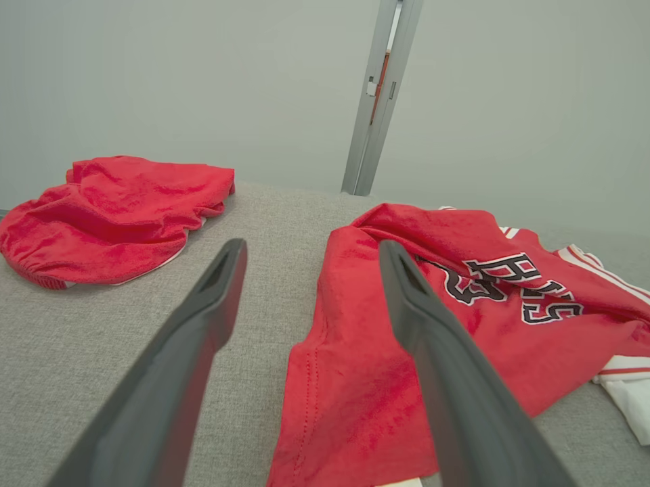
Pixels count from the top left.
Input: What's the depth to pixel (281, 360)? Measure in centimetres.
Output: 22.7
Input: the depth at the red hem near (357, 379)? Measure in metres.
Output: 0.191
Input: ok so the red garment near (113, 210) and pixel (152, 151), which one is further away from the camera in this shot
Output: pixel (152, 151)
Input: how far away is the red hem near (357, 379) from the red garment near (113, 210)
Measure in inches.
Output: 9.8
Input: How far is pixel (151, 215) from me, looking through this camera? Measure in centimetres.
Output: 27.6
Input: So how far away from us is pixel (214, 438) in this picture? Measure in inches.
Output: 7.1
